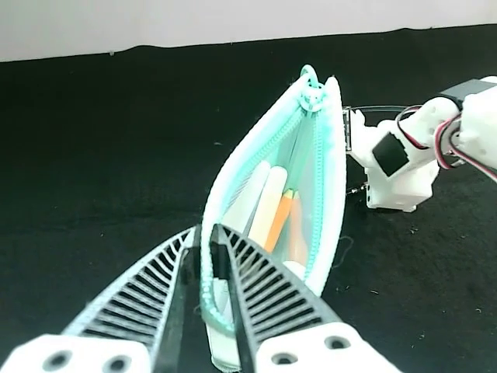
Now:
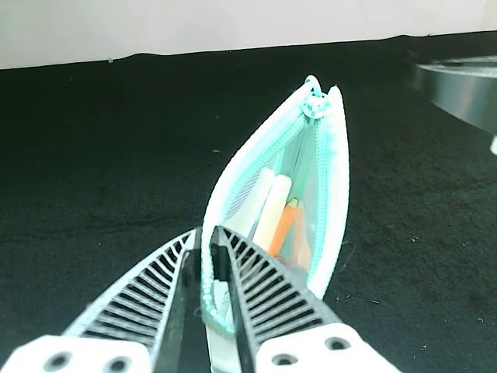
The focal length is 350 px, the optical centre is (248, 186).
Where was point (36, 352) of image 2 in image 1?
on the gripper
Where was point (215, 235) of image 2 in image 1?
moved
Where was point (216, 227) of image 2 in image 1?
moved
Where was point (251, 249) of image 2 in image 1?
moved
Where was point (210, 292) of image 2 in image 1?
moved
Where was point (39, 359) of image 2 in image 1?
on the gripper
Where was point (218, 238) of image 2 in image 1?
moved
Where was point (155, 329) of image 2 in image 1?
on the gripper
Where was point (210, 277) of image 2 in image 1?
moved
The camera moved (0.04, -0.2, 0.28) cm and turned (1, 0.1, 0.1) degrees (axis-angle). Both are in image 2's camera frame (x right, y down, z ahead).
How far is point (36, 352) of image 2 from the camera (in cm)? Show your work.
Same point in image 1: it moves with the camera, so can't triangulate
Depth ≈ 7.1 cm
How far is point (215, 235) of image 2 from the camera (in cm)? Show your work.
Same point in image 1: it moved, so can't triangulate
Depth ≈ 12.9 cm
